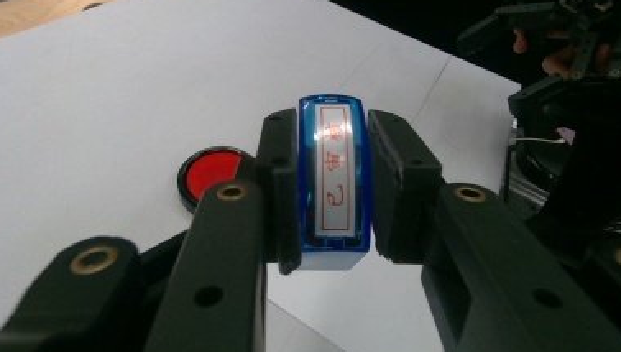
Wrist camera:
Which object lies further away from the lens, the surface at <579, 224> or the surface at <441, 311>? the surface at <579, 224>
Find the distance between the surface at <567, 148> and the camera. around 82.1 centimeters
I need to know which of the surface at <219, 33> and the surface at <96, 143> is farther from the camera. the surface at <219, 33>
Tell me how far into the scene the surface at <46, 15> sits, measured from the camera. around 42.2 centimeters
From the camera, how far is the surface at <242, 229>? around 6.8 centimeters
Find the real distance, not the image one, between the surface at <219, 33> and the surface at <579, 224>. around 48.8 centimeters
